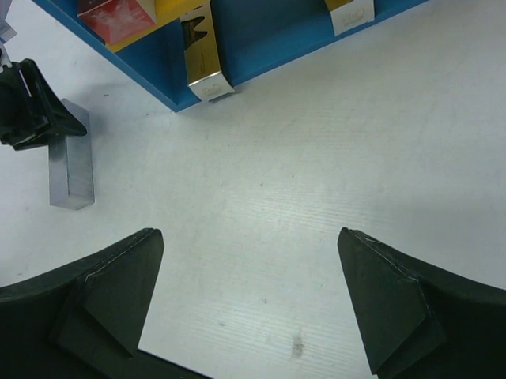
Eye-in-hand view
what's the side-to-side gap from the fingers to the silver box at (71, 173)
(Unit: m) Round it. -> Roughly 0.25 m left for the silver box at (71, 173).
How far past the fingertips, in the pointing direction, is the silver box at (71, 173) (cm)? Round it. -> 22 cm from the fingertips.
